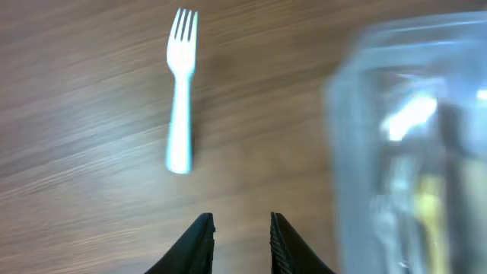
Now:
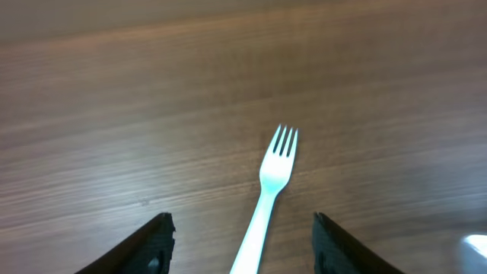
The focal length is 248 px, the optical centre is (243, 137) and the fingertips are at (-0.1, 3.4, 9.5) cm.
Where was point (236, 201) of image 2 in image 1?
[166, 74]
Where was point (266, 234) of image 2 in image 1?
[191, 112]
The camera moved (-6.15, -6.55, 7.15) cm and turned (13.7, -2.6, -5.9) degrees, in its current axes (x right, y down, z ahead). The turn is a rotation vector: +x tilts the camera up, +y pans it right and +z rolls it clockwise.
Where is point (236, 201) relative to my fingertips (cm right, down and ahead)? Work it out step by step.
Match in image 1: (166, 74)
Lens distortion: small
Corrected for the turn = (166, 74) rotated by (-13.7, 2.6, 5.9) degrees = (184, 128)
Parallax in y = 128 - 201 = -73 px
Pixels from centre = 128 - 137 = -9 px
Depth = (focal length · move down - pixels from centre · move ahead) / parallax = (248 · (-6.55) - (-9) · 7.15) / (-73) = (-1624.4 - (-64.35)) / (-73) = -1560.05 / (-73) = 21.4 cm
Right of the camera = (x - centre x) · depth / focal length = (236 - 243) · 21.4 / 248 = -0.6 cm
Down from the camera = (y - centre y) · depth / focal length = (201 - 137) · 21.4 / 248 = 5.5 cm
Offset = (right, down, depth) - fingertips = (-0.6, 5.5, 21.4) - (-0.1, 3.4, 9.5) = (-0.5, 2.1, 11.9) cm
Between the fingers? no
